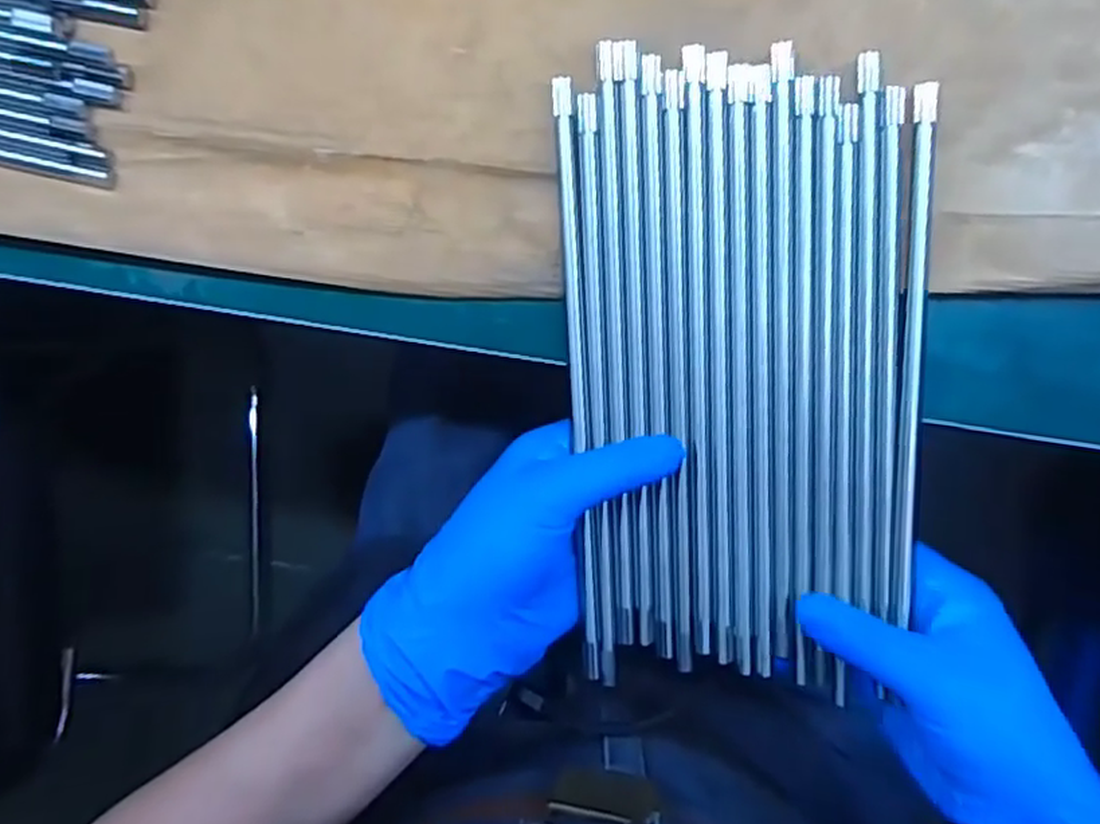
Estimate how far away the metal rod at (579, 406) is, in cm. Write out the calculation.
Endpoints: (560, 75), (595, 633)
Real span ≈ 22.1 cm
Span in the image = √((595 - 560)² + (633 - 75)²) = 559 px
Focal length ≈ 810 px
Distance = focal length × real span / span in the image = 810 × 22.1 / 559 = 32.0 cm
